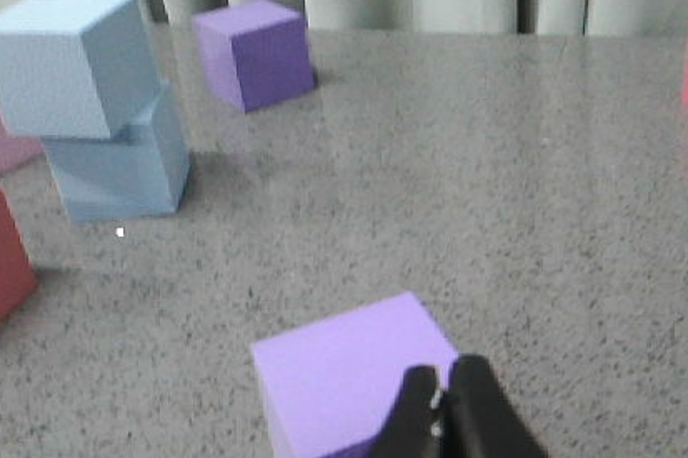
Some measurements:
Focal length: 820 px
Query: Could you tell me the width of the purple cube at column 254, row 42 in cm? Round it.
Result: 8 cm
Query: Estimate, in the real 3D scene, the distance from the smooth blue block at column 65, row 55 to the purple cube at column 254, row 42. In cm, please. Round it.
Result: 18 cm
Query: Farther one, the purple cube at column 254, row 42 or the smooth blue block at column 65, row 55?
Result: the purple cube
